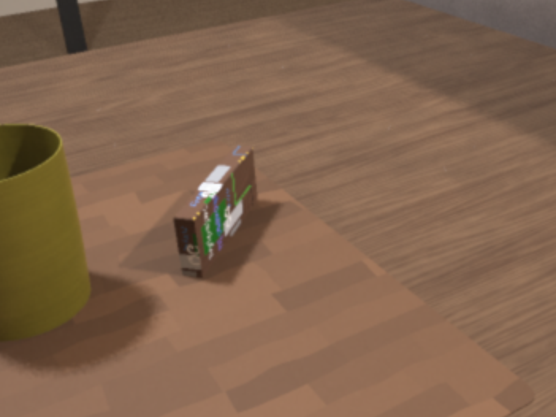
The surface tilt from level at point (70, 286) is 87 deg.
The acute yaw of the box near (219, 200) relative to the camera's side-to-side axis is 72 deg.
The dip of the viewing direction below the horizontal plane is 29 deg.
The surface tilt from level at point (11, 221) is 89 deg.
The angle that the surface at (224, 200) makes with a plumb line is 0 deg.
